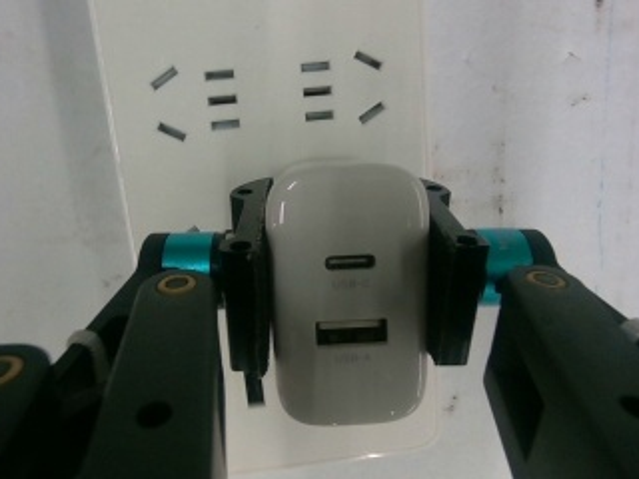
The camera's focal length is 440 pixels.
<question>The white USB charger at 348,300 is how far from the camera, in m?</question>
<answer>0.09</answer>
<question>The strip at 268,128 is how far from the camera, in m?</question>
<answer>0.12</answer>
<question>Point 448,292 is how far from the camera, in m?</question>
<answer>0.08</answer>
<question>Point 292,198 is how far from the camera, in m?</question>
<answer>0.09</answer>
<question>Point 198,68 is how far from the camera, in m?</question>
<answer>0.11</answer>
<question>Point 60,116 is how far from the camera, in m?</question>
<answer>0.14</answer>
